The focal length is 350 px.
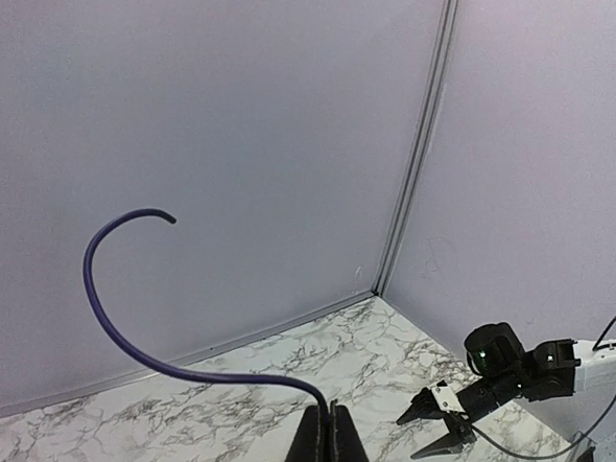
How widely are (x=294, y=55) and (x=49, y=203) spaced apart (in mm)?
466

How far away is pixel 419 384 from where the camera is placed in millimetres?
731

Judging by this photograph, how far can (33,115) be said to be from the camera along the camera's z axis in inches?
14.26

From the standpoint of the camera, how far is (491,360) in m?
0.42

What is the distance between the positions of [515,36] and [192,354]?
1.02 m

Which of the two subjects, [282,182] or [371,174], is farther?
[371,174]

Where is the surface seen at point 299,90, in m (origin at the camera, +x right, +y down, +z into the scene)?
(-0.018, -0.254, 0.606)

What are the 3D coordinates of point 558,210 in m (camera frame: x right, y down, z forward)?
(0.530, -0.046, 0.619)

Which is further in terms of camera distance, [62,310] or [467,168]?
[467,168]

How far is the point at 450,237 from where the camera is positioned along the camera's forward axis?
2.825 feet

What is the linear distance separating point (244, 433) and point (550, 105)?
898mm

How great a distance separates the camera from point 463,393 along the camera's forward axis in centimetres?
44.7

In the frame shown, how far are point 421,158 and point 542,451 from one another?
785 mm

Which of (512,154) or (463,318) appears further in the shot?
(463,318)

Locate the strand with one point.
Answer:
(120, 336)

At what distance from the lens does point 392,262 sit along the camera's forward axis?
102.7 centimetres

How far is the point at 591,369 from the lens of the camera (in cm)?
33.7

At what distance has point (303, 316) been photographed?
903 mm
